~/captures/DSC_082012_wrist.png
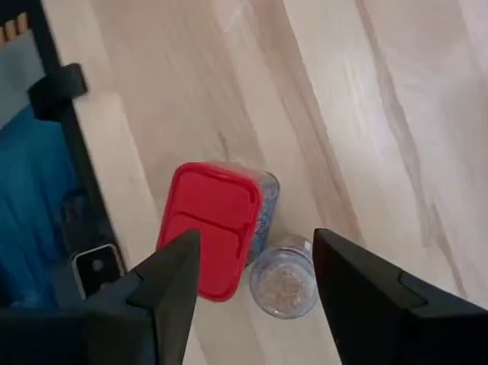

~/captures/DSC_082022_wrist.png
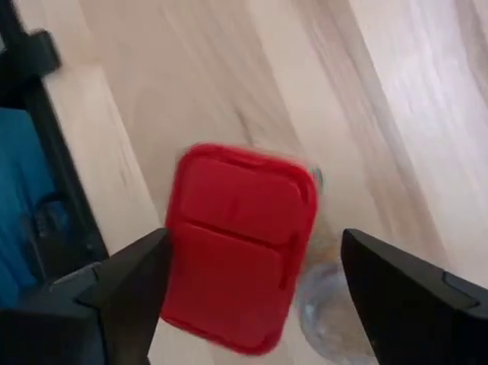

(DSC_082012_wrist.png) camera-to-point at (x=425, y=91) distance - 0.21 metres
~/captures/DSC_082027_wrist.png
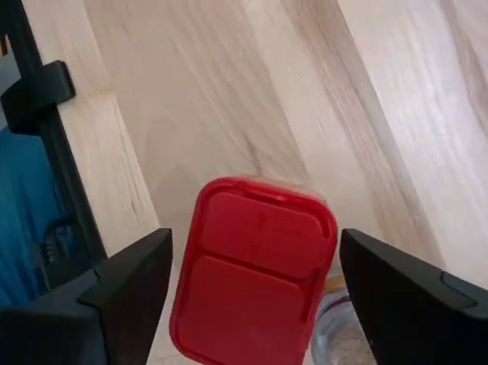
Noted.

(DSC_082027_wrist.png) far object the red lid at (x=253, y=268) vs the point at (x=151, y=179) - the point at (x=151, y=179)
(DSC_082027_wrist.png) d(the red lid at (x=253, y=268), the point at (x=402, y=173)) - 0.11 metres
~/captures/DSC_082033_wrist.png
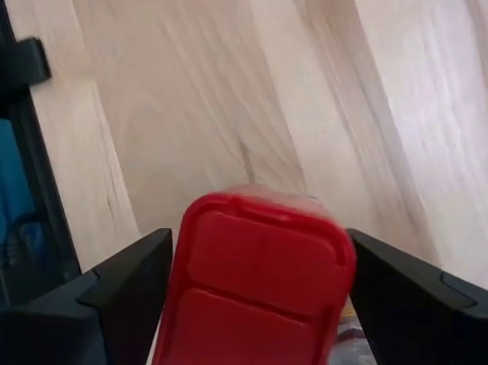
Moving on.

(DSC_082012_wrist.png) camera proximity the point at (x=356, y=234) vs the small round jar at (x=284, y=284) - the small round jar at (x=284, y=284)
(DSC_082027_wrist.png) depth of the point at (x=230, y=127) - 0.19 metres
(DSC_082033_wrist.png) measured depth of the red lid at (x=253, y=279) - 0.09 metres
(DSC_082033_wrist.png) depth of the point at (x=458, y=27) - 0.15 metres
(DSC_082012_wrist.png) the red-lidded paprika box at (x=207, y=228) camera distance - 0.16 metres
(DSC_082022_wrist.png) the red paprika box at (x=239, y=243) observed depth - 0.10 metres
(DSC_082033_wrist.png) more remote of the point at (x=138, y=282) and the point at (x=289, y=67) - the point at (x=289, y=67)
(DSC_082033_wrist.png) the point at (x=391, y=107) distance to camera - 0.16 metres
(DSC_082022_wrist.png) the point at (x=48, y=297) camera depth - 0.06 metres
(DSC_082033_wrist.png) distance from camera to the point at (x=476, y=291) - 0.07 metres
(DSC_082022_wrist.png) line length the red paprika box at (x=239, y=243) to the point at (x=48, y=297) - 0.06 metres
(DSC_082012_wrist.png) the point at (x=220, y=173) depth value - 0.16 metres
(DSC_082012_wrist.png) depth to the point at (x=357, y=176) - 0.22 metres
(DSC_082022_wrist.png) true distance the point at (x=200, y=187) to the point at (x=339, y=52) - 0.11 metres
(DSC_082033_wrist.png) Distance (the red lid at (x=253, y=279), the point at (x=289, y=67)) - 0.11 metres
